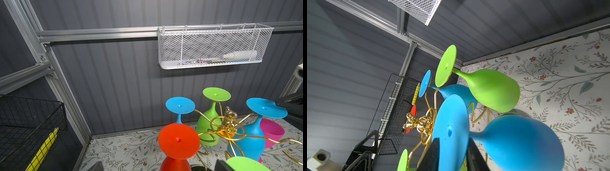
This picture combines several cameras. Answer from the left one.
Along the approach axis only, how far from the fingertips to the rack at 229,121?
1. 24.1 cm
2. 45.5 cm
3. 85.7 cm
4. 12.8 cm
4. 12.8 cm
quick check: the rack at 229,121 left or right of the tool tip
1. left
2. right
2. right
